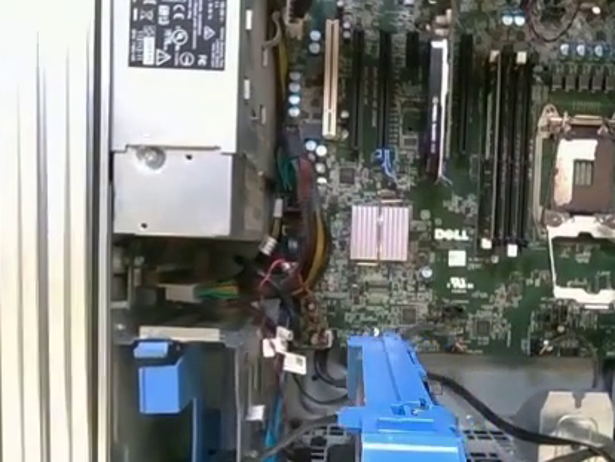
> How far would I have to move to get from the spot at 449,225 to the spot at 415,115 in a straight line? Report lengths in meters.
Looks like 0.089 m.
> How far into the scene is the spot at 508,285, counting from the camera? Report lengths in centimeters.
I'd estimate 45.3 cm.
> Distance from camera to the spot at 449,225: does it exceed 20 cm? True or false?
true
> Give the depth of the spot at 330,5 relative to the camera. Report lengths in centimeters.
It's roughly 47.0 cm from the lens.
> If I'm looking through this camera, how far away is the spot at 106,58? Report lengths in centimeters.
About 32.6 cm from the camera.
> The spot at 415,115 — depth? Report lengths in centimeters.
It's about 46.4 cm away.
